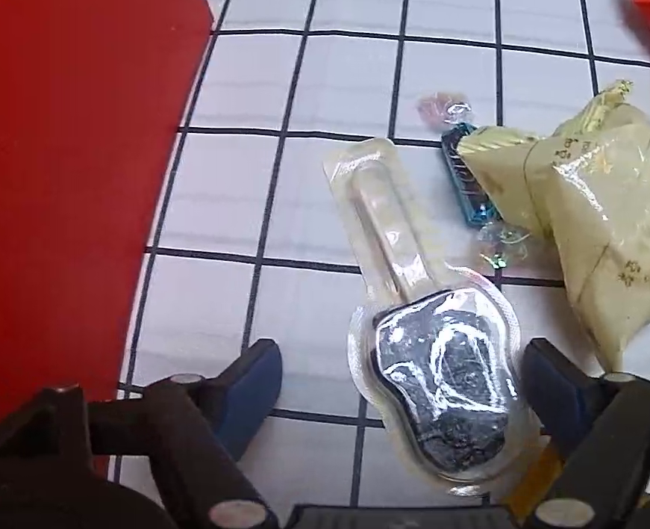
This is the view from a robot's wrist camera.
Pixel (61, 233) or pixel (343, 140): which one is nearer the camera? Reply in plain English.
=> Pixel (61, 233), by the look of it.
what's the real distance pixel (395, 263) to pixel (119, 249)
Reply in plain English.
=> Roughly 8.8 centimeters in a straight line.
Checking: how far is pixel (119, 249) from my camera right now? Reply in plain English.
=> 17.0 centimeters, roughly.
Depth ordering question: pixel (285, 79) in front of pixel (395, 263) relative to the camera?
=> no
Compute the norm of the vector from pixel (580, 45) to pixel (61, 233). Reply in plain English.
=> Around 19.8 centimeters.
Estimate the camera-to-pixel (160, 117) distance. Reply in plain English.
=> It's roughly 18.5 centimeters from the lens.
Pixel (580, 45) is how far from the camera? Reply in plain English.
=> It's roughly 19.4 centimeters from the lens.
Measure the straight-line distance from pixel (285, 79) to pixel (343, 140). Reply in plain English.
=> I'd say 3.6 centimeters.
